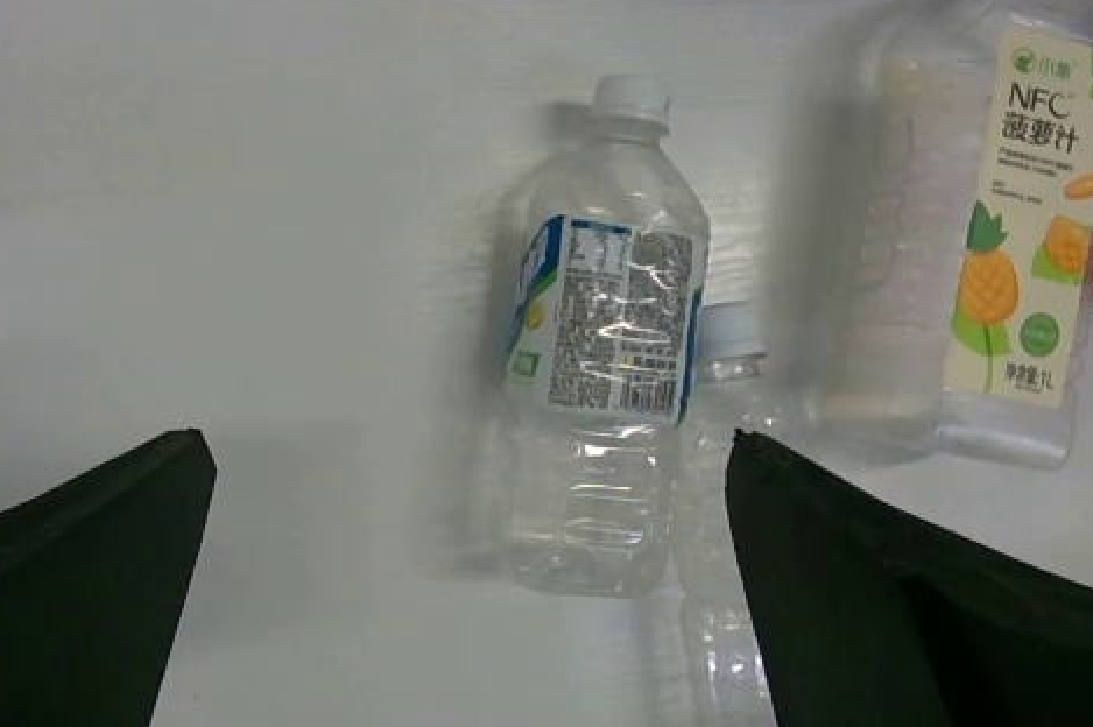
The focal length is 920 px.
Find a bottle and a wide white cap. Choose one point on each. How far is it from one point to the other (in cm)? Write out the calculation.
Bottle: pixel (597, 378), depth: about 32.5 cm
Wide white cap: pixel (623, 94), depth: about 34.7 cm
Gap across the image: about 10.8 cm
Depth gap = 34.7 - 32.5 = 2.2 cm
Total distance = sqrt(gap across the image^2 + depth gap^2) = sqrt(10.8^2 + 2.2^2) = 11.0 cm
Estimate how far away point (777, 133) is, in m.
0.404
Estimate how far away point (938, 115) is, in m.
0.355
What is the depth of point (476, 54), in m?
0.379
